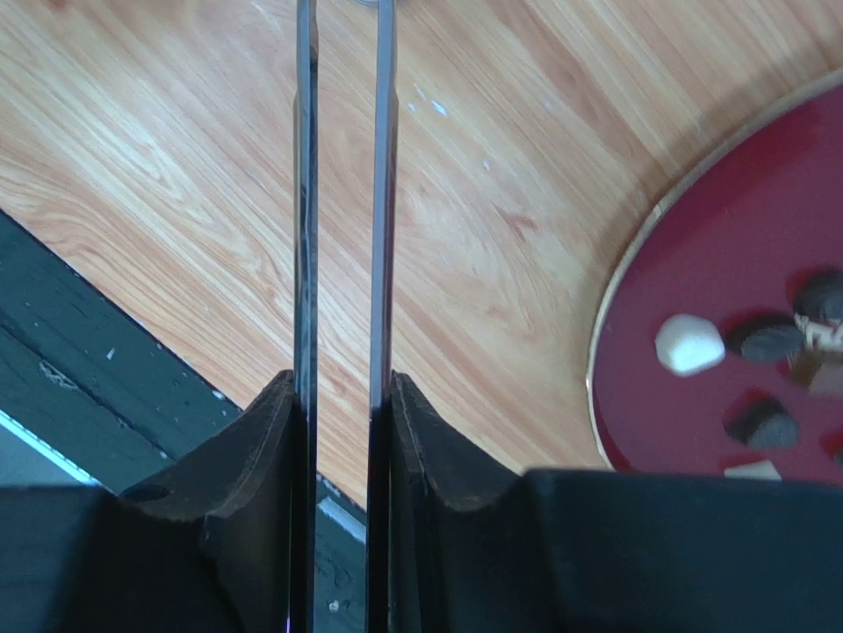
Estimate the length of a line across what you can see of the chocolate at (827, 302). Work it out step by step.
Real span: about 2.7 cm
Opposite edges: (827, 270), (827, 320)
Span in the image = 320 - 270 = 50 px
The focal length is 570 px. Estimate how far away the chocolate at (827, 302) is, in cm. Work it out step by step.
Depth = focal length * real span / span in the image = 570 * 2.7 / 50 = 30.8 cm
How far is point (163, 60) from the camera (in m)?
0.286
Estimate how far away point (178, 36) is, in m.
0.281
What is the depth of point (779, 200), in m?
0.289
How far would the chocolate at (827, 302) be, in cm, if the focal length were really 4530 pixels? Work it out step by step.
Depth = focal length * real span / span in the image = 4530 * 2.7 / 50 = 244.6 cm
